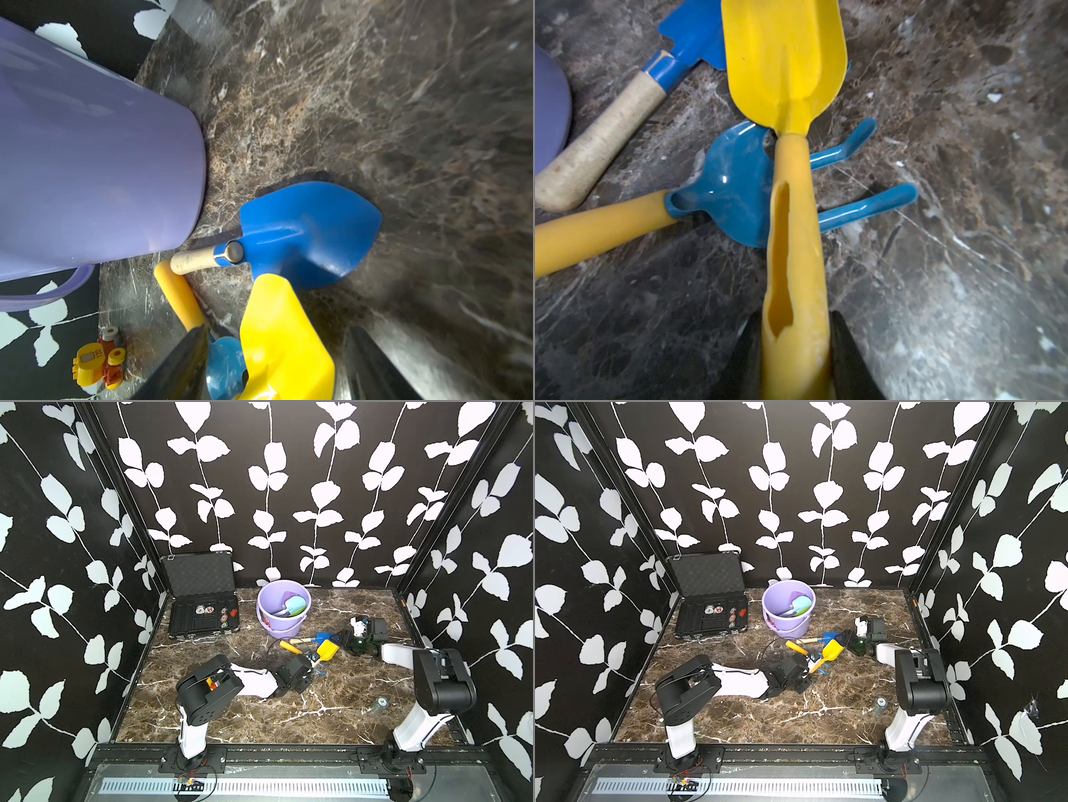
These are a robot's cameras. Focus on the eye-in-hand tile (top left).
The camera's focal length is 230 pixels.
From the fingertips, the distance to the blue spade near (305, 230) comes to 2 inches.
